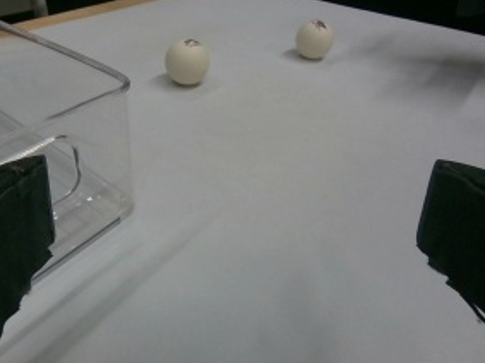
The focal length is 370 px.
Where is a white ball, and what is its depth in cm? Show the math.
Pixel: (185, 55)
Opposite edges: (186, 40), (186, 84)
Size in pixels = 84 - 40 = 44 px
Actual size ≈ 3.8 cm
Distance from the camera = focal length × actual size / size in pixels = 370 × 3.8 / 44 = 32.0 cm
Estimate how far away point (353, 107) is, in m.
0.331
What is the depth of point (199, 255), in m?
0.192
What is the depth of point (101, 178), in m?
0.177
